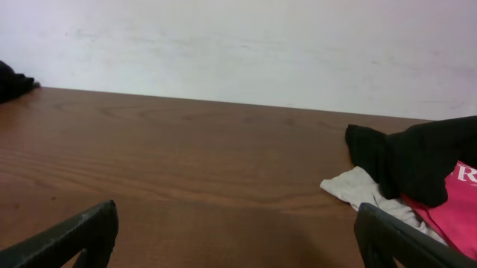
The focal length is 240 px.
How far is it from the fingertips to the red tee at pixel (454, 205)? Measure in centimetres.
approx. 32.1cm
